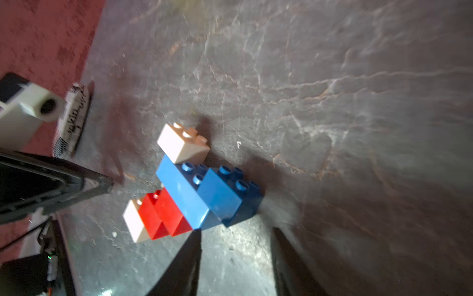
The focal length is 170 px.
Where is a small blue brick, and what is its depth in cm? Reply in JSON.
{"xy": [181, 178], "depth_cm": 12.5}
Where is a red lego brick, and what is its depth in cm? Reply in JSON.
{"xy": [155, 227], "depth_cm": 13.2}
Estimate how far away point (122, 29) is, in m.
0.330
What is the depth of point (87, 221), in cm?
27.9
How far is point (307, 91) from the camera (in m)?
0.116
